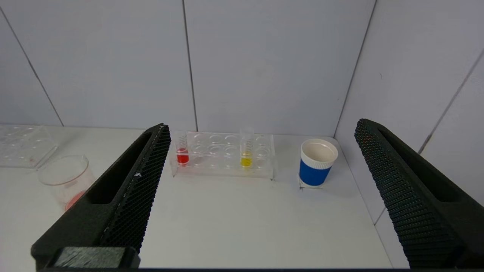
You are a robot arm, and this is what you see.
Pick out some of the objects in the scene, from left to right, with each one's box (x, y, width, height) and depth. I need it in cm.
1. clear plastic cup: [37, 155, 58, 56]; 46.6 cm
2. tube with red liquid: [175, 131, 14, 34]; 55.8 cm
3. tube with yellow liquid: [240, 127, 14, 41]; 71.1 cm
4. blue and white cup: [299, 139, 39, 49]; 54.0 cm

